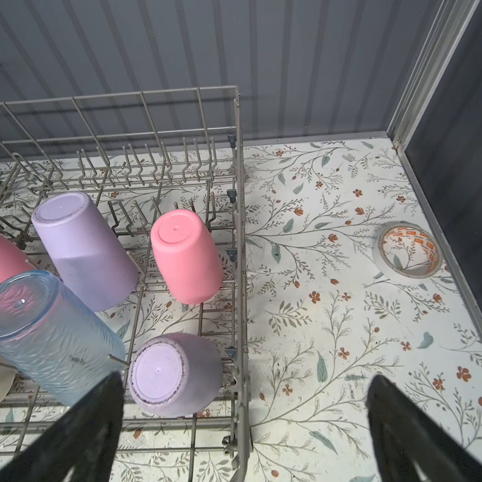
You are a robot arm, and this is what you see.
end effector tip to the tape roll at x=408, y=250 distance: 42.5 centimeters.
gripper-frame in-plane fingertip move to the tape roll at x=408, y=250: 26.4 centimeters right / 12.7 centimeters down.
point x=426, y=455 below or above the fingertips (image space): Below.
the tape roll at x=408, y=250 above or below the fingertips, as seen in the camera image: Above.
